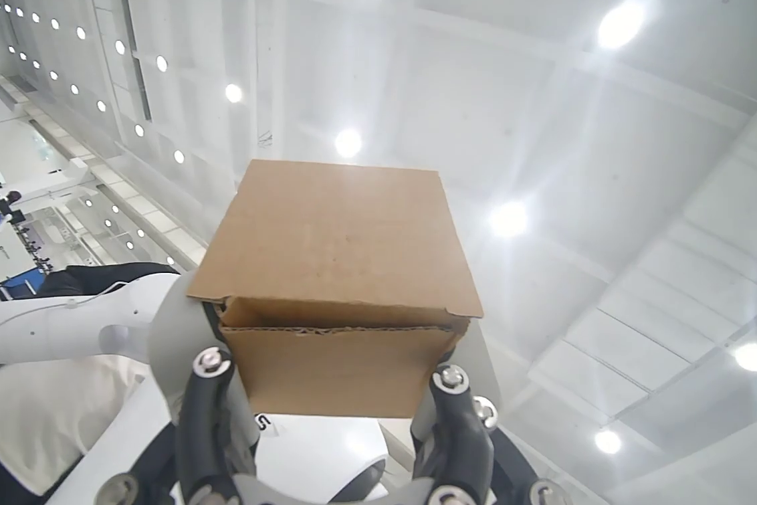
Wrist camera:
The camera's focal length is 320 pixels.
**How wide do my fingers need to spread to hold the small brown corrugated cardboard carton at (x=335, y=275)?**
Best guess: 3.3 inches.

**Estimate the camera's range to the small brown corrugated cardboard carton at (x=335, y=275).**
Roughly 3.8 inches.

